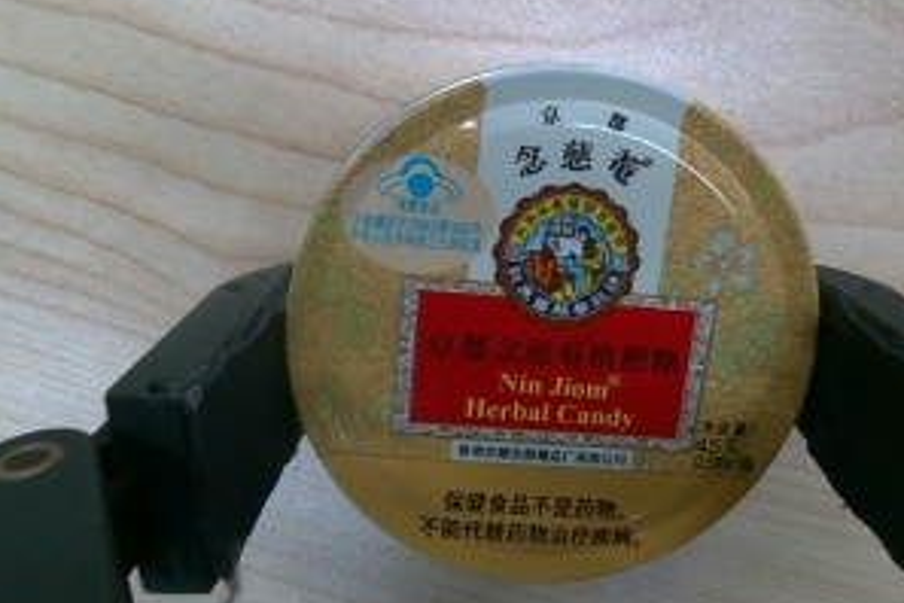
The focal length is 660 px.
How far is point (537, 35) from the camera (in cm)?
10.0
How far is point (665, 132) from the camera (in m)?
0.070
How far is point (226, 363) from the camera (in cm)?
6.6
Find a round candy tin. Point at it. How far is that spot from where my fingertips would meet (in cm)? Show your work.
Where the fingertips would meet: at (541, 306), depth ≈ 11.2 cm
Round candy tin: at (555, 293), depth ≈ 7.3 cm
Forward = object depth - fingertip depth = 7.3 - 11.2 = -3.9 cm
Right of the fingertips ≈ -0.1 cm
Down from the fingertips ≈ -0.4 cm
Total distance = √(forward² + right² + down²) = √((-3.9)² + (-0.1)² + (-0.4)²) = 3.9 cm
